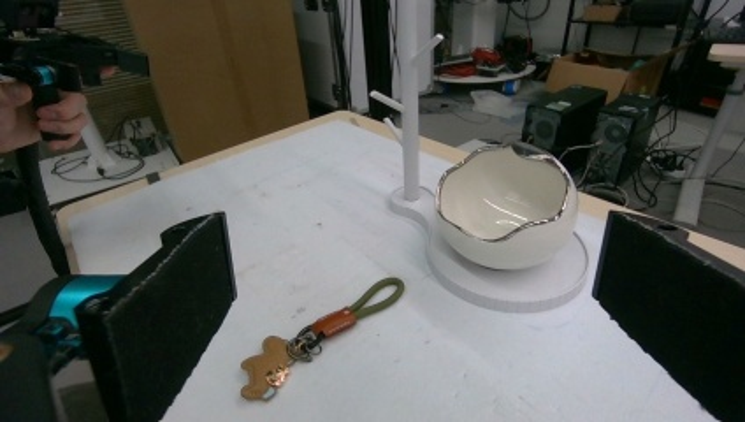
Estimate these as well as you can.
Distance (the bowl at pixel (505, 197), the keychain at pixel (267, 364)) ... 11 inches
object width the bowl at pixel (505, 197) ... 5 inches
deeper of the bowl at pixel (505, 197) and the keychain at pixel (267, 364) ... the bowl
